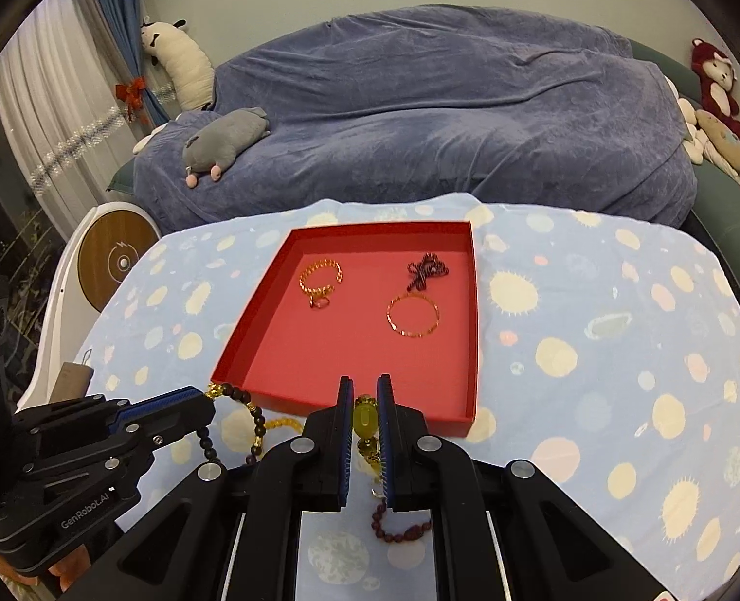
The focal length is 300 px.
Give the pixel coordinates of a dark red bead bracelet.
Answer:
(403,530)

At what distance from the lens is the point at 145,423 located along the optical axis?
0.104 m

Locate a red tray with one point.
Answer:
(470, 326)

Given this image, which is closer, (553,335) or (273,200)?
(553,335)

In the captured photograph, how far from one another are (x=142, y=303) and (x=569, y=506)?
25.59 inches

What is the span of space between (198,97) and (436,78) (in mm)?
1356

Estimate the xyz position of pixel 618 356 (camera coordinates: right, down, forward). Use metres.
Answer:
(0.264, 0.055, 0.235)

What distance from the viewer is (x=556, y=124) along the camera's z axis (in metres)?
0.729

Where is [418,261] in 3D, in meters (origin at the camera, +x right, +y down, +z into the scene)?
(0.062, -0.050, 0.381)

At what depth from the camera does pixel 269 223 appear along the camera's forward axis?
21.07 inches

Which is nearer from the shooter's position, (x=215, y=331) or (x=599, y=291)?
(x=599, y=291)

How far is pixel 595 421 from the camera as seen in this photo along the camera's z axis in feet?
0.666

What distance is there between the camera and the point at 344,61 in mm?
975

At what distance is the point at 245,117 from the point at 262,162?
0.362m

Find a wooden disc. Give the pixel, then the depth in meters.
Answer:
(116, 262), 0.890 meters

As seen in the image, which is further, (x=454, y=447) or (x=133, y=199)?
(x=133, y=199)

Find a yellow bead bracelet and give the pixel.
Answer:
(365, 420)

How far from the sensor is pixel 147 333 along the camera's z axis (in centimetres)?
40.5

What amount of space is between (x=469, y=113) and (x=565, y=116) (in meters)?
0.360

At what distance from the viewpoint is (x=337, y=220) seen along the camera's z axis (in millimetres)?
485

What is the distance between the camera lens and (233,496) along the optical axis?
0.198 feet
